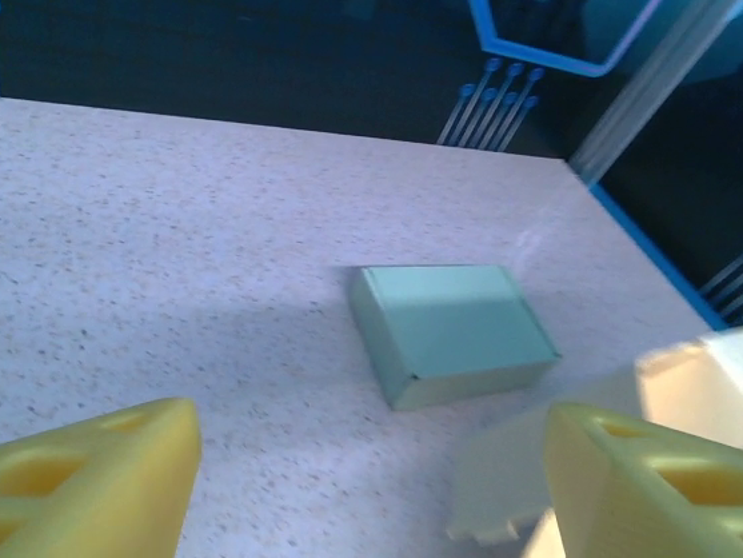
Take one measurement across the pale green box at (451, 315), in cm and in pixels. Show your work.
Real size ≈ 11.1 cm
Opposite edges: (442, 266), (468, 397)
Size in the image = sqrt((468 - 442)^2 + (397 - 266)^2) = 134 px
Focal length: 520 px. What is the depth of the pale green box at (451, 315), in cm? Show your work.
Distance = focal length * real size / size in the image = 520 * 11.1 / 134 = 43.1 cm
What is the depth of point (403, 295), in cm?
41.5
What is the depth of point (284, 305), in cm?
41.9
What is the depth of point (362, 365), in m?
0.404
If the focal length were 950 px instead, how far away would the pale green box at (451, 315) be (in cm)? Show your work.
Distance = focal length * real size / size in the image = 950 * 11.1 / 134 = 78.7 cm
